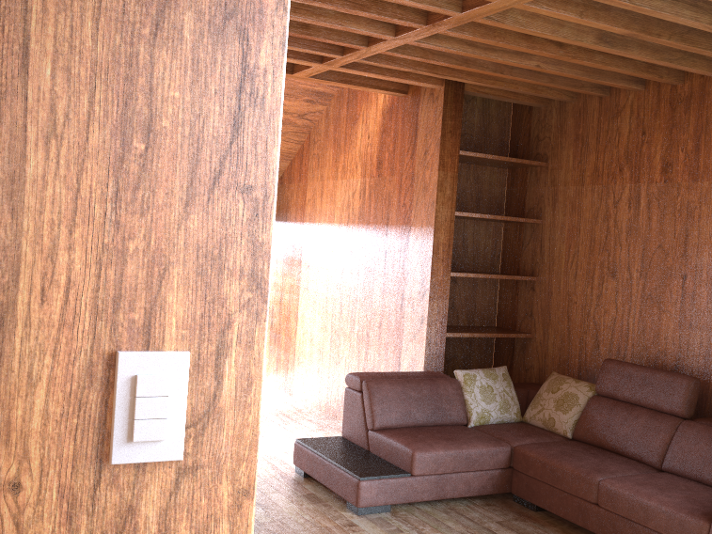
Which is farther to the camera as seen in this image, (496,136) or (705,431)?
(496,136)

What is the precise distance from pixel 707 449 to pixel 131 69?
11.9 ft

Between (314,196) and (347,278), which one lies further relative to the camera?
(314,196)

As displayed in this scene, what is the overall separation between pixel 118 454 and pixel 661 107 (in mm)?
4316

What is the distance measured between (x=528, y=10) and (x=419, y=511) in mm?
2406

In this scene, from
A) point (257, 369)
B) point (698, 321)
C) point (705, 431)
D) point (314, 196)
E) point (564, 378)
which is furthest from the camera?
point (314, 196)

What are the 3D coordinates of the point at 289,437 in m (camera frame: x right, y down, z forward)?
(-0.43, 1.11, 5.47)

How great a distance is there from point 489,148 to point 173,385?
5014 mm

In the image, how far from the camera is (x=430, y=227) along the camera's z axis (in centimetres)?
513

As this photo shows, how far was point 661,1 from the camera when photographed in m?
3.23

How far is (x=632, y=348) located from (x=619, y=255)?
0.55m

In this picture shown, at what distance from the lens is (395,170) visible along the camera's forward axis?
18.2 feet

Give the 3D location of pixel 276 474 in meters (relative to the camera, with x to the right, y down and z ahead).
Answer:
(-0.43, 1.14, 4.61)

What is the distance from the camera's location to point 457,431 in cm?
452

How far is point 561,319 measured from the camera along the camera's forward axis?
5.26 meters

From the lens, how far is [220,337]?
987 mm

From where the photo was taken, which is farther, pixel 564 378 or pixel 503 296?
pixel 503 296

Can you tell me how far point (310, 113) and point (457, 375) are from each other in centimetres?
269

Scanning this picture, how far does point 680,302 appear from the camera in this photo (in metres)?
4.44

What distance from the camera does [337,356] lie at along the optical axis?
6.17 m

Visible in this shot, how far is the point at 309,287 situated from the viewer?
667 centimetres

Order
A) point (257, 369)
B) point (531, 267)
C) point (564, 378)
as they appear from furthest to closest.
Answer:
point (531, 267), point (564, 378), point (257, 369)

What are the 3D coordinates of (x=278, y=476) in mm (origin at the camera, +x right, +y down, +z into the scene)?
(-420, 1143, 4579)
